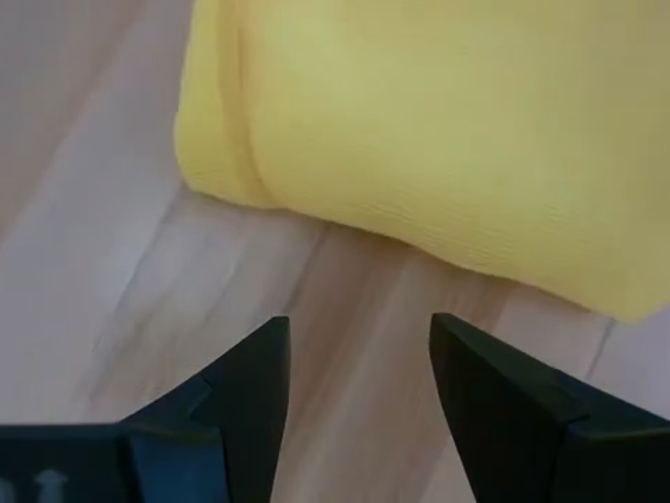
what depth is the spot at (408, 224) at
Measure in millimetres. The spot at (408, 224) sits about 152 millimetres away.
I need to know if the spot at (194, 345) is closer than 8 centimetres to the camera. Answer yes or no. No.
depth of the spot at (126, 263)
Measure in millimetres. Roughly 154 millimetres from the viewpoint.
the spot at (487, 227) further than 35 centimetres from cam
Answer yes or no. No.
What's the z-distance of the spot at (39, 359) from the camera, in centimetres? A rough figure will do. The camera is 15 centimetres from the spot at (39, 359).
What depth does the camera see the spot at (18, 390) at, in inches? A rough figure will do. It's roughly 6 inches from the lens.
